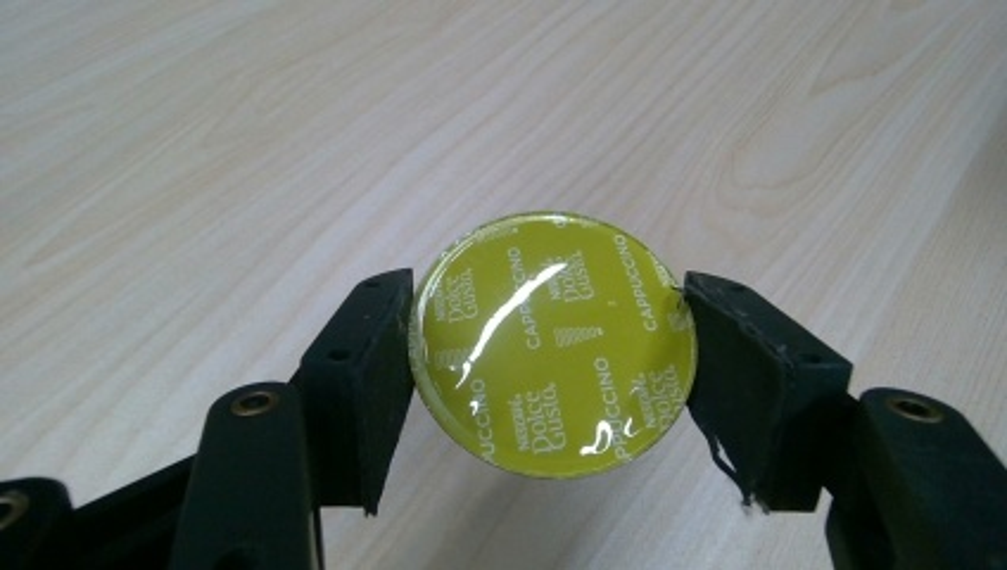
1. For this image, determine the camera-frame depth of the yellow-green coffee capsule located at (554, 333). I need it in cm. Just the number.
8.4
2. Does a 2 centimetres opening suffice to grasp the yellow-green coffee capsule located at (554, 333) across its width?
no
